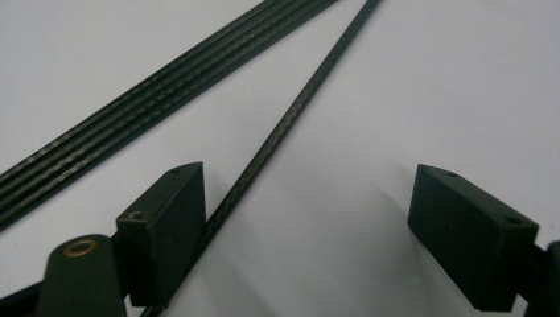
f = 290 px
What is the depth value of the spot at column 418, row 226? roughly 97mm
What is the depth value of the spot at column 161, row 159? roughly 116mm
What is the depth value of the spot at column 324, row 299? roughly 94mm
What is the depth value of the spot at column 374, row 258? roughly 100mm
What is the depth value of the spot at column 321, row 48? roughly 142mm
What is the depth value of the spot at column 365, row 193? roughly 109mm
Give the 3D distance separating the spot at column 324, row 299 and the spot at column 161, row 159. roughly 80mm
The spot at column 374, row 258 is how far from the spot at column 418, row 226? roughly 18mm
